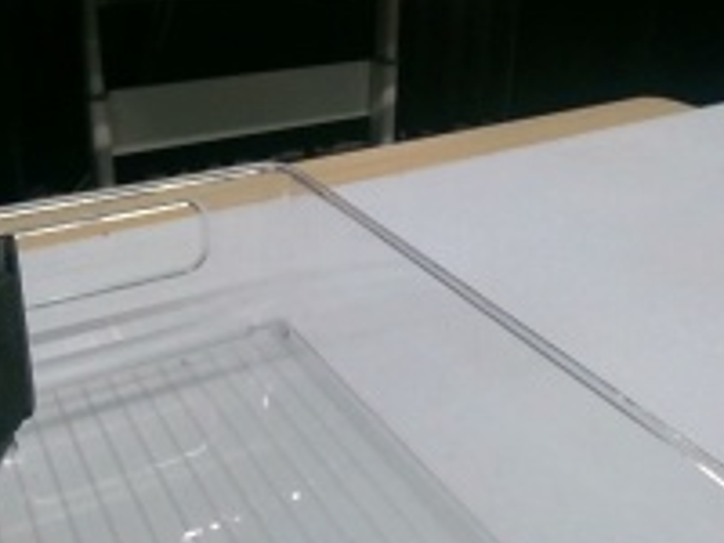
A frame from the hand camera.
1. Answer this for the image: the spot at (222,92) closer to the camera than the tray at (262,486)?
no
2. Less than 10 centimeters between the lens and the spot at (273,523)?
no
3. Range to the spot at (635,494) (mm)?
280 millimeters
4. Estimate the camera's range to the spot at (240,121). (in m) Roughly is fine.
1.98 meters
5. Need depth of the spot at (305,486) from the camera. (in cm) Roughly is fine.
27 centimeters
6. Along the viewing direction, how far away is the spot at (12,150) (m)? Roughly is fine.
1.37 meters
